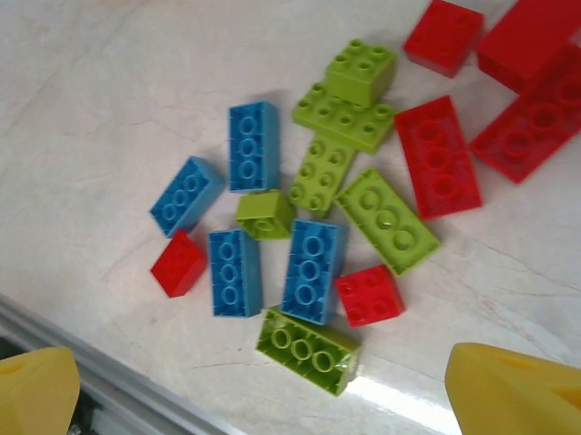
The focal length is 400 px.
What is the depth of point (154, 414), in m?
0.36
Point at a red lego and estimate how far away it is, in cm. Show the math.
Pixel: (447, 32)
Edges: (419, 20), (469, 51)
Apparent span = sqrt((469 - 419)^2 + (51 - 20)^2) = 59 px
True span: about 3.4 cm
Depth = focal length * true span / apparent span = 400 * 3.4 / 59 = 23.1 cm
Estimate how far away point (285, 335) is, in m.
0.28
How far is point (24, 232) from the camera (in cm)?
48.4
